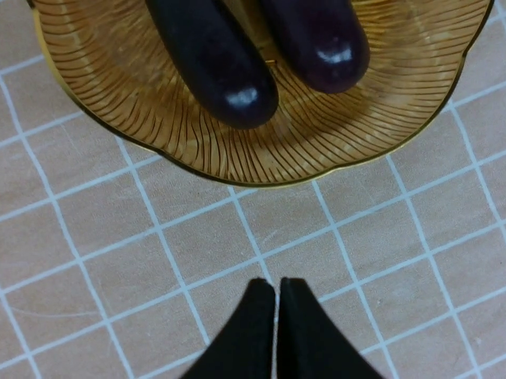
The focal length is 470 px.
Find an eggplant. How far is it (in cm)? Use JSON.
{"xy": [226, 75], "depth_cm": 24.5}
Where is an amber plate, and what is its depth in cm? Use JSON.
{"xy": [329, 132], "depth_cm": 27.5}
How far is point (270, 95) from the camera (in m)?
0.251
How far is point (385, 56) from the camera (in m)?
0.283
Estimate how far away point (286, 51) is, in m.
0.262
